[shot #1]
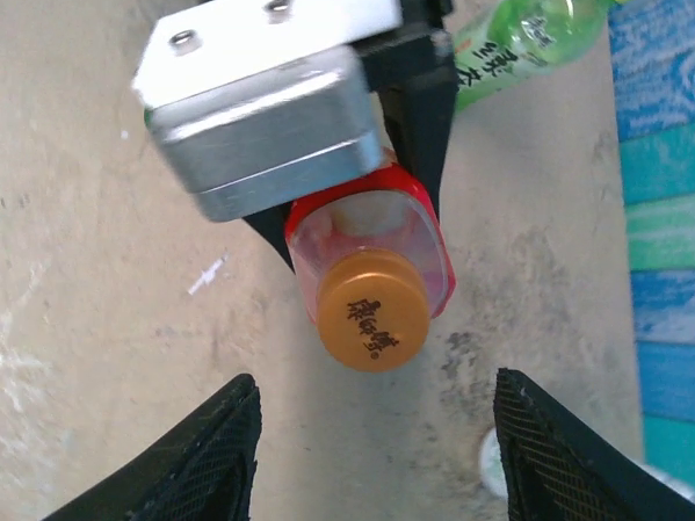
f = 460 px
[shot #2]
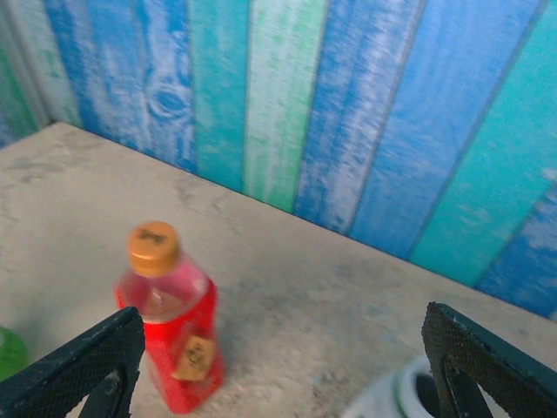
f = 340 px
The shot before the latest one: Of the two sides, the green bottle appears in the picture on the right.
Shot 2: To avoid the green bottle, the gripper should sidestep right.
